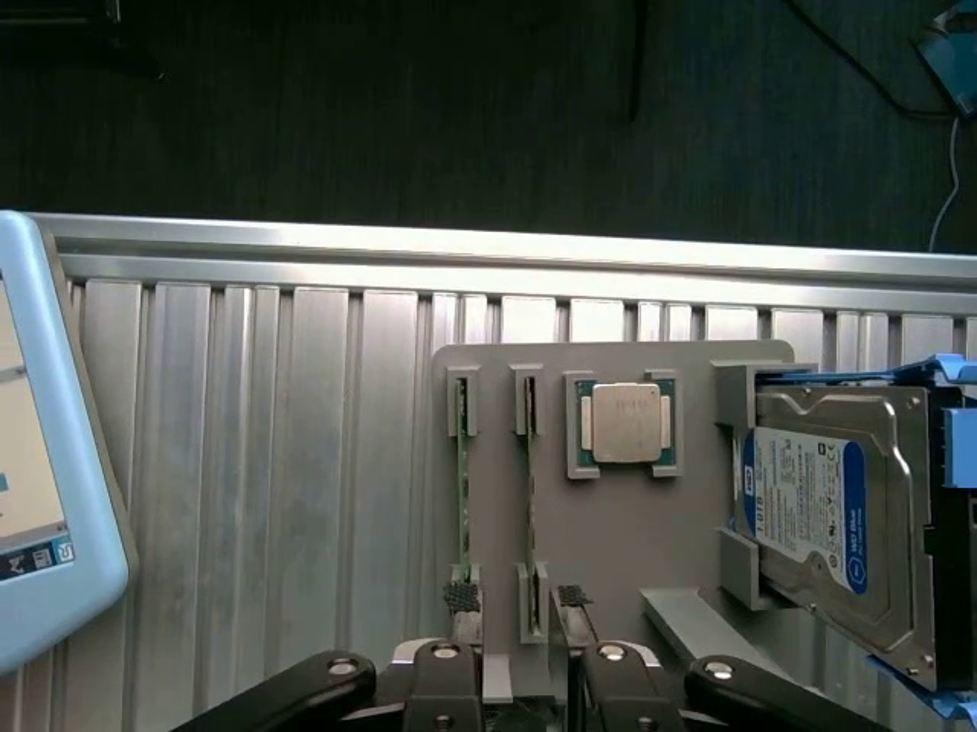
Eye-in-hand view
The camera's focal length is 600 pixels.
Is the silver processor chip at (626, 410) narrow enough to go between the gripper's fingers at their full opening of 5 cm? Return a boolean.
true
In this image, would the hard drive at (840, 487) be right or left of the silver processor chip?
right
